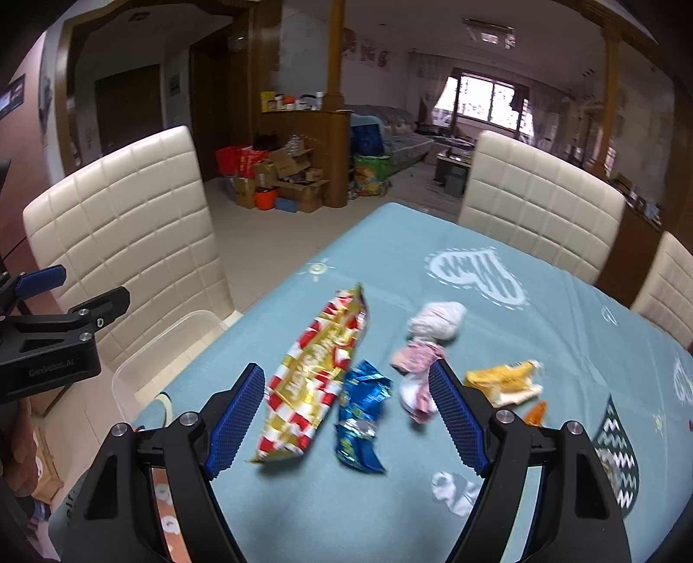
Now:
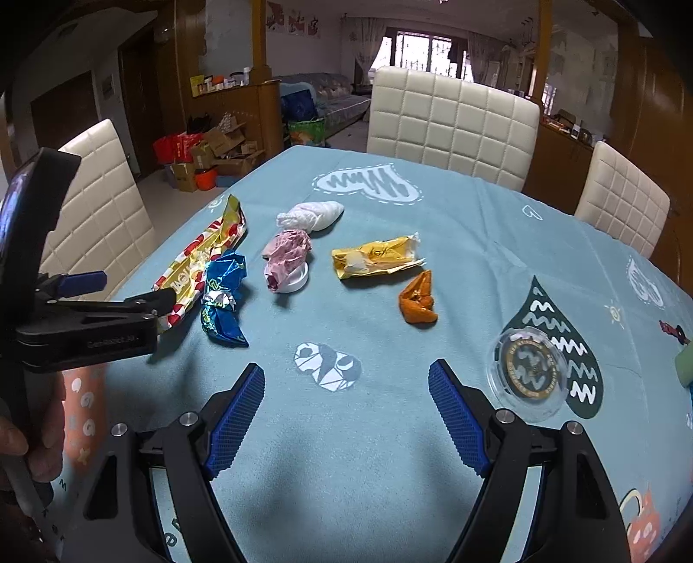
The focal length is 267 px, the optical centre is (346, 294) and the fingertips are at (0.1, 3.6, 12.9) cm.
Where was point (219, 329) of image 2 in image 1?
[361, 462]
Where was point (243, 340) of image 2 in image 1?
[382, 469]
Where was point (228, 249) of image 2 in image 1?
[355, 352]
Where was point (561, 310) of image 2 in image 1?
[624, 426]
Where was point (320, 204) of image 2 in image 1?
[450, 308]
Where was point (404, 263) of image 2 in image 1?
[528, 393]
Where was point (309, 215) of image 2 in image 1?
[443, 324]
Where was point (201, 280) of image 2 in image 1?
[328, 391]
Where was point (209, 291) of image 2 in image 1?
[352, 418]
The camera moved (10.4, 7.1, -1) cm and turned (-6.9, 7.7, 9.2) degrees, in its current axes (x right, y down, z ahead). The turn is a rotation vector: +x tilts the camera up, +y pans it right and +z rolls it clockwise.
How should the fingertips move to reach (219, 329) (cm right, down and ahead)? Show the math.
Same point in image 1: (361, 462)
Lens distortion: too large to triangulate
Estimated depth ≈ 19.1 cm
Right of the camera ≈ -9.9 cm
Down from the camera ≈ 2.7 cm
From the fingertips = (right, down, depth) - fingertips = (-9.9, 2.7, 19.1) - (0.1, 3.6, 12.9) = (-10.0, -0.9, 6.2) cm
Between the fingers? no
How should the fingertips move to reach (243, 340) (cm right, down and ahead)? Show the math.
Same point in image 1: (382, 469)
Lens distortion: too large to triangulate
Estimated depth ≈ 19.6 cm
Right of the camera ≈ -8.0 cm
Down from the camera ≈ 3.6 cm
From the fingertips = (right, down, depth) - fingertips = (-8.0, 3.6, 19.6) - (0.1, 3.6, 12.9) = (-8.1, 0.0, 6.7) cm
Between the fingers? no
